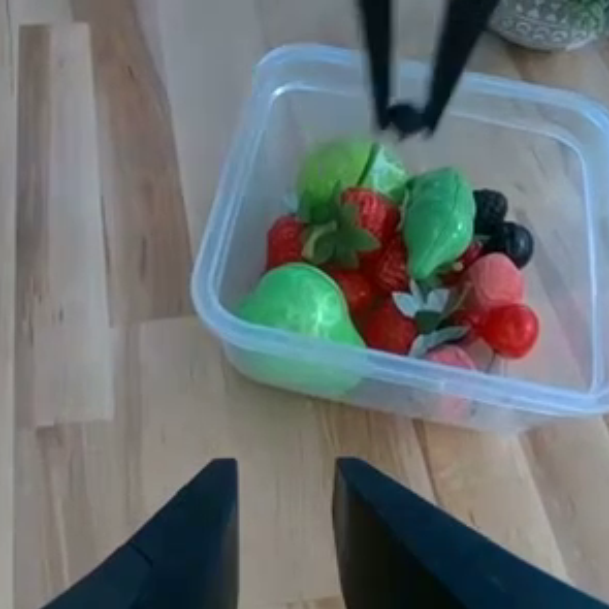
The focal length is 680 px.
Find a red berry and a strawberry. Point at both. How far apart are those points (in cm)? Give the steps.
Red berry: pixel (510, 325), depth ≈ 30.6 cm
Strawberry: pixel (358, 290), depth ≈ 30.4 cm
Gap in the image plane ≈ 7.2 cm
Depth gap = 30.6 - 30.4 = 0.2 cm
Straight-line distance = √(gap in the image plane² + depth gap²) = √(7.2² + 0.2²) = 7.2 cm
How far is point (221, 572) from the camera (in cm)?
7.5
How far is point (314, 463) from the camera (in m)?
0.287
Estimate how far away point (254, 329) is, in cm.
25.6
